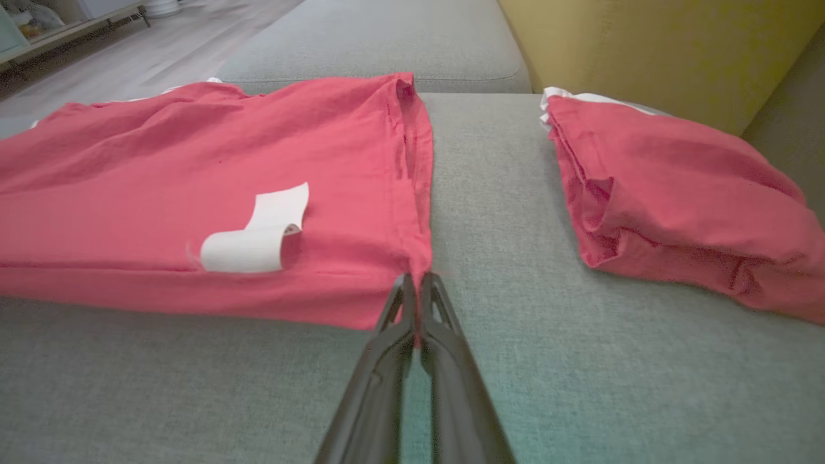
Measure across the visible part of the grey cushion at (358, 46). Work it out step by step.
Actual size ≈ 49.2 cm
Endpoints: (241, 47), (516, 45)
Size in pixels = √((516 - 241)² + (47 - 45)²) = 275 px
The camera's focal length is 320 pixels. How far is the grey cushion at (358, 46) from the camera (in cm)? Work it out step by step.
Depth = focal length · actual size / size in pixels = 320 · 49.2 / 275 = 57.3 cm
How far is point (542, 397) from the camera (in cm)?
13.5
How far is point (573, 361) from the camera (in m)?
0.144
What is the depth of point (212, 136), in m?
0.235
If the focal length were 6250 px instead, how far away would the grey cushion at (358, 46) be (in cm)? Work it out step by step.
Depth = focal length · actual size / size in pixels = 6250 · 49.2 / 275 = 1118.2 cm
